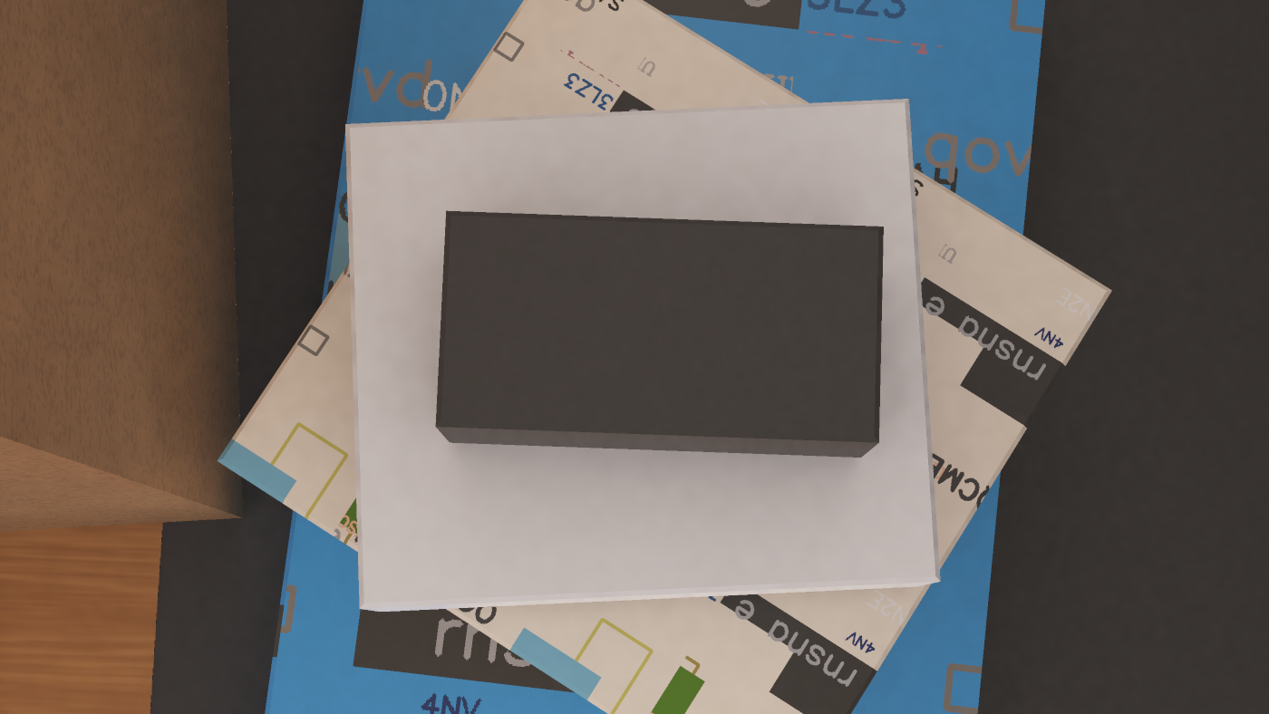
distance the surface at (440, 452) and the box @ (661, 334)
In centimeters, please. Just the number.

4.4

which is deeper the surface at (1019, 653) or the surface at (891, 459)

surface at (1019, 653)

How much farther from the camera is the surface at (951, 135) than the box @ (661, 334) (centimeters)? Just the number.

12.1

Quick one: the surface at (439, 31) or the surface at (440, 452), which is farther out from the camera?

surface at (439, 31)

distance from camera to the surface at (372, 443) (centimeters)? Just the number.

32.8

Can you tell how far the surface at (206, 640) is from the camera (centimeters)? Just the number.

43.5

How far would I have to move to get from the surface at (439, 31) to the surface at (951, 135) in a straight line (centimeters)? Just the number.

10.3

Compute the norm of the vector from the surface at (206, 640) to the surface at (891, 459). In centimeters, please. Just the number.

17.0

